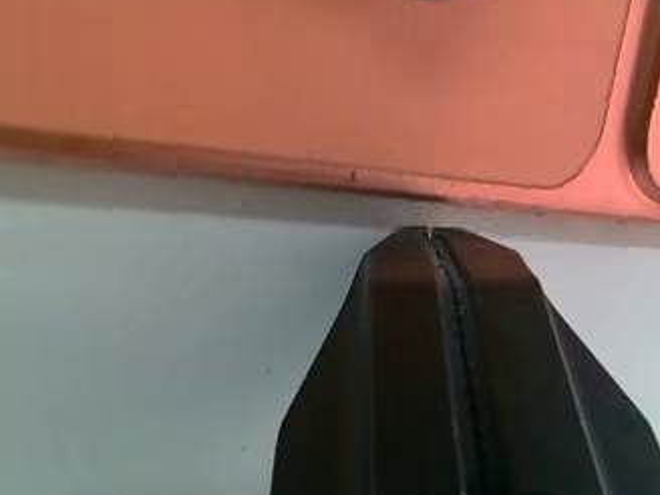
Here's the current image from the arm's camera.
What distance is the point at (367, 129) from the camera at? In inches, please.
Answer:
3.6 in
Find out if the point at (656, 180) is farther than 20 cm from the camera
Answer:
No
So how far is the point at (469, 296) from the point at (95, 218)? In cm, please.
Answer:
4.2 cm
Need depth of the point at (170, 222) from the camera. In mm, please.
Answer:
91 mm
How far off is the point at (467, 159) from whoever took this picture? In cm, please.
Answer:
9.7 cm
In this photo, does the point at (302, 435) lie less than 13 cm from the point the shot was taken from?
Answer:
Yes
